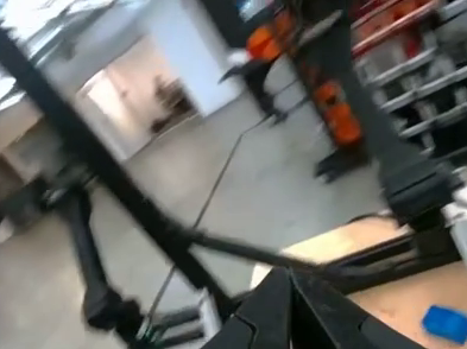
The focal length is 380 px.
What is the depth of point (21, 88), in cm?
49.4
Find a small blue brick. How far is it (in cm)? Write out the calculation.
Position in the image: (448, 324)
Opposite edges: (442, 338), (452, 308)
Span in pixels = sqrt((452 - 442)**2 + (338 - 308)**2) = 32 px
Real span ~ 3.7 cm
Distance from the camera = focal length * real span / span in pixels = 380 * 3.7 / 32 = 43.9 cm
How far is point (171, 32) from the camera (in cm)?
494.2
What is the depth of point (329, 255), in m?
0.702
